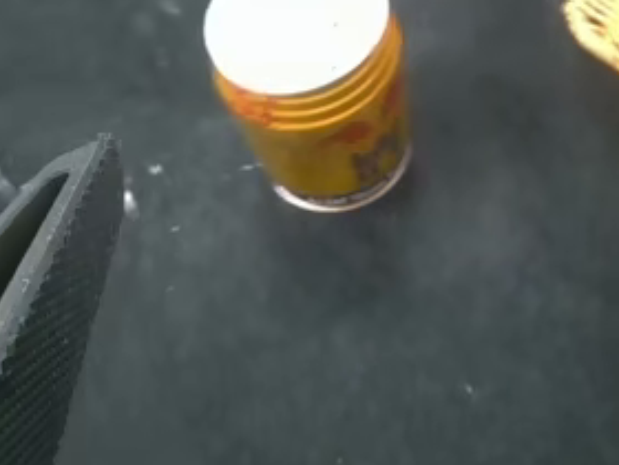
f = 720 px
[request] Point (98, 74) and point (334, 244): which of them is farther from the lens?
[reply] Point (98, 74).
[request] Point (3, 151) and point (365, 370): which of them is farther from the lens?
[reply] Point (3, 151).
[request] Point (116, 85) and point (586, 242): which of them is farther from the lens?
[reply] Point (116, 85).
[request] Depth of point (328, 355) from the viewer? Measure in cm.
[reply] Around 28.2 cm.
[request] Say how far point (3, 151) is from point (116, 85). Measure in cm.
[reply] Around 6.2 cm.
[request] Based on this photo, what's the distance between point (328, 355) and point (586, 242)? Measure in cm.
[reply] Around 11.0 cm.
